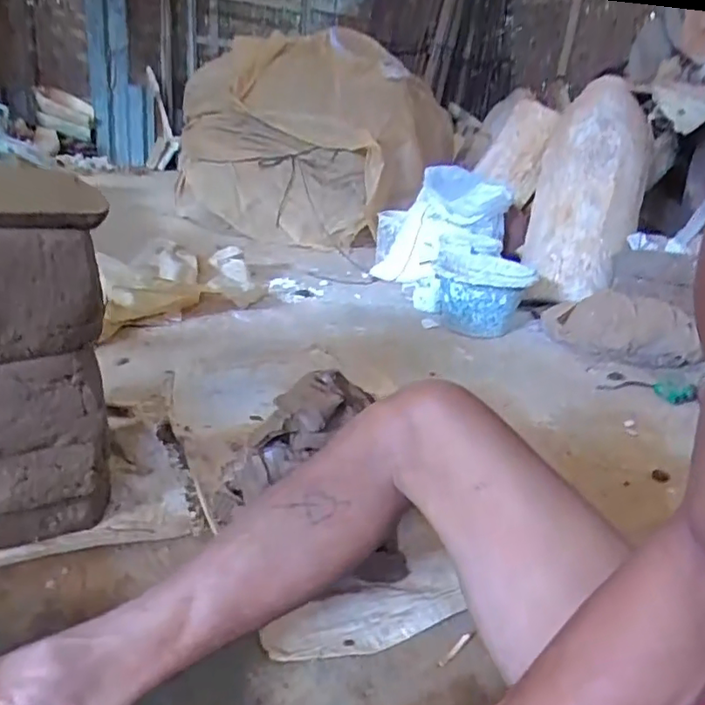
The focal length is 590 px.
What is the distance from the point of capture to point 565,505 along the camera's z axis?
1.651 feet

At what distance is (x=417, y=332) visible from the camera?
1.389m

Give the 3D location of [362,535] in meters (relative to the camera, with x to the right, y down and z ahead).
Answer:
(0.009, 0.164, 0.529)

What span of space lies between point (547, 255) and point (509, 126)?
0.572m

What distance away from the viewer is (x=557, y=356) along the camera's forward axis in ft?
4.364

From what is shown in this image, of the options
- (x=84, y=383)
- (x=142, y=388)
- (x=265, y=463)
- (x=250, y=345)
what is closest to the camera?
(x=84, y=383)

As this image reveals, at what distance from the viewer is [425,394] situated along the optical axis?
56.8 centimetres

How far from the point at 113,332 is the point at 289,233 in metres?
0.910

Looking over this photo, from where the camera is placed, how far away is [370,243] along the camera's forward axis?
2130 millimetres

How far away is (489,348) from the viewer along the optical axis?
1.341 m

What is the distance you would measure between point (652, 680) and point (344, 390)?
0.457 metres

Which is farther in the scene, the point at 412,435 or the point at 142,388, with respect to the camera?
the point at 142,388

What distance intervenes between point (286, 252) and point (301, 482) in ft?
4.877

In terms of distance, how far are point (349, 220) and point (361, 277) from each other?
31.2cm

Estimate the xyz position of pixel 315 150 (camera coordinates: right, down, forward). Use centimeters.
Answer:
(-13.1, -71.2, 207.6)

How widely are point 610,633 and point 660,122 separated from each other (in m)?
1.554

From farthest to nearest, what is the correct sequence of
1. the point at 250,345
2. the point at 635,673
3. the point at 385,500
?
the point at 250,345, the point at 385,500, the point at 635,673

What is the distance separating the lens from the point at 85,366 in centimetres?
62.7

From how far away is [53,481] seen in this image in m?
0.642

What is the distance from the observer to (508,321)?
1425 mm

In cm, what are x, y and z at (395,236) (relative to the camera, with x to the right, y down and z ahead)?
(13.3, -35.6, 181.4)

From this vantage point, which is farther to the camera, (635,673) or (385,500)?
(385,500)

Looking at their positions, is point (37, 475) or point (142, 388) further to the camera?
point (142, 388)
